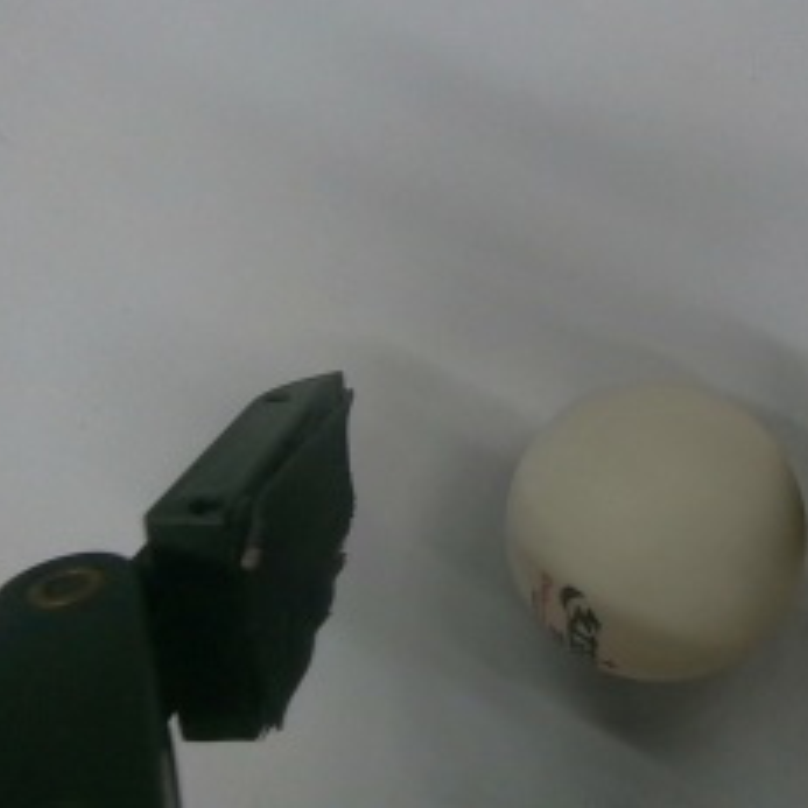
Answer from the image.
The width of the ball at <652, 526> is 3.7 cm.
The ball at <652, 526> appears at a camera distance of 8.8 cm.
